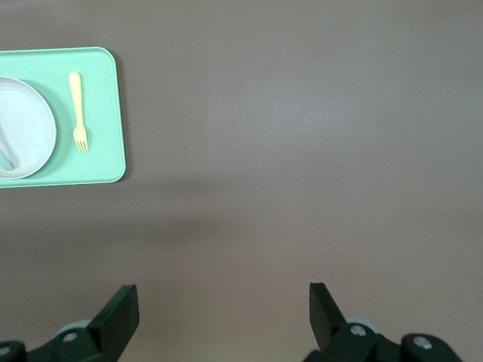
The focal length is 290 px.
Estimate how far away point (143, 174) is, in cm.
60.3
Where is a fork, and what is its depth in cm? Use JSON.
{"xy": [78, 109], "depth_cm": 57.8}
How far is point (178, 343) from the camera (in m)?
0.655
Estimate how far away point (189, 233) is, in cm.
62.0
